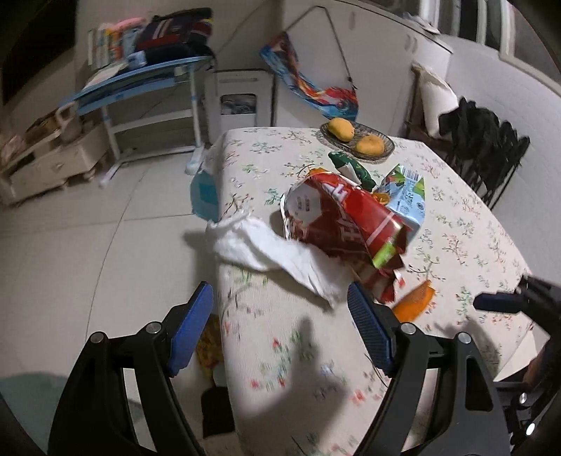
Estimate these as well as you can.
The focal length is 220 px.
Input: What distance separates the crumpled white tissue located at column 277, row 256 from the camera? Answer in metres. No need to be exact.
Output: 0.16 metres.
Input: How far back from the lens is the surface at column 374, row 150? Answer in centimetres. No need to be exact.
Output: 33 centimetres.
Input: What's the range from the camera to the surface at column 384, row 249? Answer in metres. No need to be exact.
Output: 0.12 metres.
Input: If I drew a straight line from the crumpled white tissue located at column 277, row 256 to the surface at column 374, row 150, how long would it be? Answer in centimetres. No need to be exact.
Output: 28 centimetres.
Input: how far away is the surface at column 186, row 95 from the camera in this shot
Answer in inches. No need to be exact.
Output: 39 inches.
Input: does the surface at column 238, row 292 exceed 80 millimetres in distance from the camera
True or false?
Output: True.
